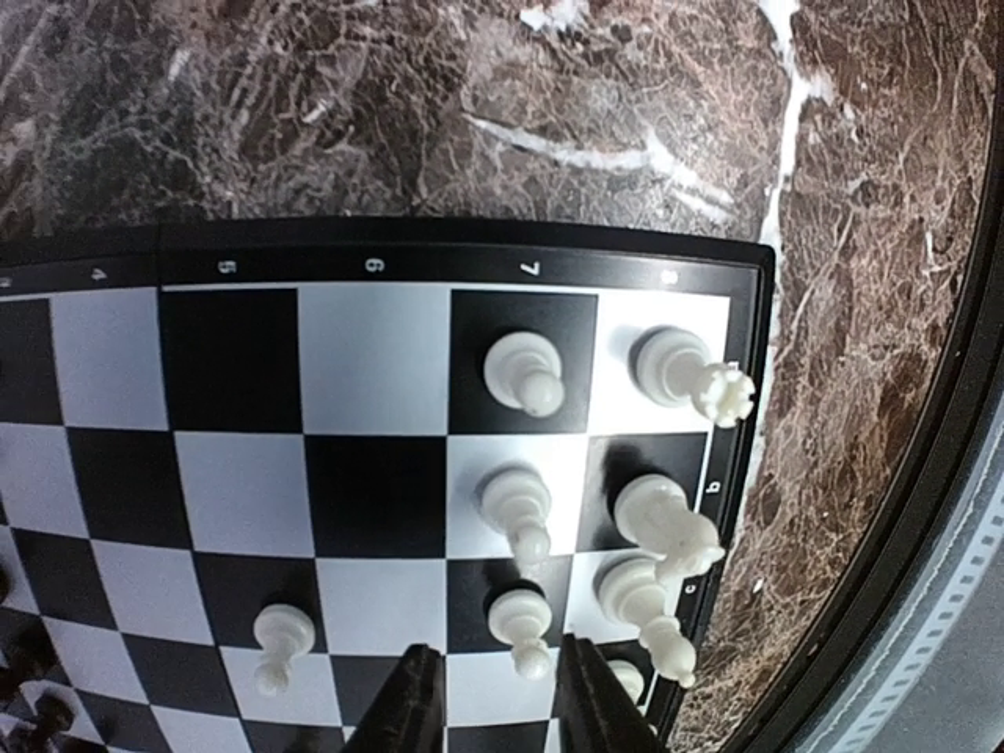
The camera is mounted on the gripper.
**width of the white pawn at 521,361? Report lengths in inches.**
0.6

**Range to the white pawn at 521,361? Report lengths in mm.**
106

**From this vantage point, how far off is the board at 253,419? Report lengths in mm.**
110

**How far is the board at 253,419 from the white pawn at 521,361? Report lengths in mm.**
59

